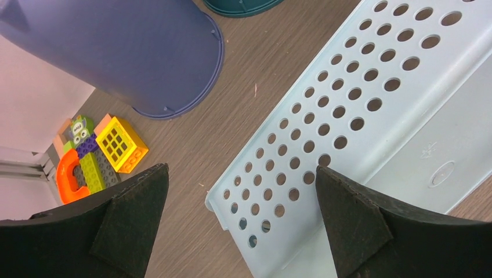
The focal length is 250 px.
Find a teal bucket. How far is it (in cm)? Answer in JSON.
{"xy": [236, 11], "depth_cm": 46.4}
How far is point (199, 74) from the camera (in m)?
0.43
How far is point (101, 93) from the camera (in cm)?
57.1
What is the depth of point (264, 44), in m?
0.44
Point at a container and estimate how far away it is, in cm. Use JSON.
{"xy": [140, 47], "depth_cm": 33.2}
